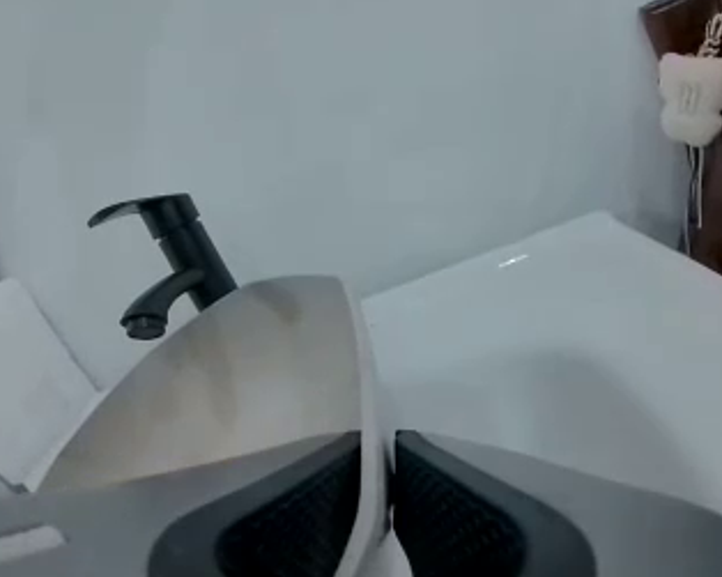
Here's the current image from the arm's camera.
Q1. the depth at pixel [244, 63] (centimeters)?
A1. It's roughly 29.4 cm from the lens.

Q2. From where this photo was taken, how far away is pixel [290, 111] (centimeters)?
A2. 30.9 cm or so.

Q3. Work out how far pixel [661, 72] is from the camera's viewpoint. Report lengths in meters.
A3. It's 0.203 m away.

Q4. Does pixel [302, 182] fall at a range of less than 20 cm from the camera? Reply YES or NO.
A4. NO

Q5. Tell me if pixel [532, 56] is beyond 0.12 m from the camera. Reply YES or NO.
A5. YES

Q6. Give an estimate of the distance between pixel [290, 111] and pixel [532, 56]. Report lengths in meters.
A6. About 0.235 m.

